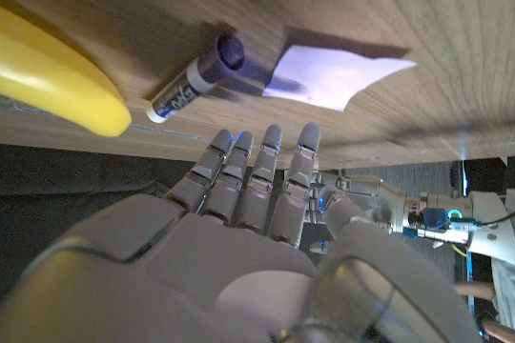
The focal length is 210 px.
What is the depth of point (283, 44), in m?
0.119
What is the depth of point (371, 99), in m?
0.191
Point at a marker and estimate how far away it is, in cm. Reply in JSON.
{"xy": [216, 65], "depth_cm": 11.4}
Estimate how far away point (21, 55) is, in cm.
9.9
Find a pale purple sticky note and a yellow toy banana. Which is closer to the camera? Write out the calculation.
Pale purple sticky note: pixel (320, 75), depth ≈ 15.2 cm
Yellow toy banana: pixel (13, 60), depth ≈ 9.8 cm
Comparison: 9.8 < 15.2
Answer: yellow toy banana
